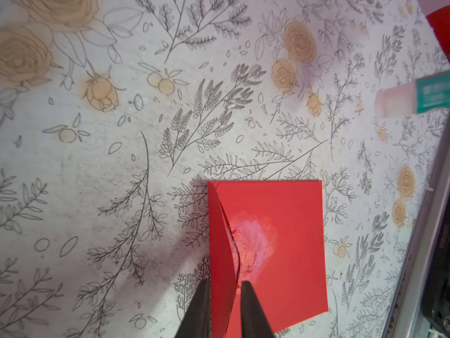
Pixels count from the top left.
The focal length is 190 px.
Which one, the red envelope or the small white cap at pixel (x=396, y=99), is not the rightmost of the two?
the red envelope
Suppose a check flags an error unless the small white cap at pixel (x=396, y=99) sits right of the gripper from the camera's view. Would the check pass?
yes
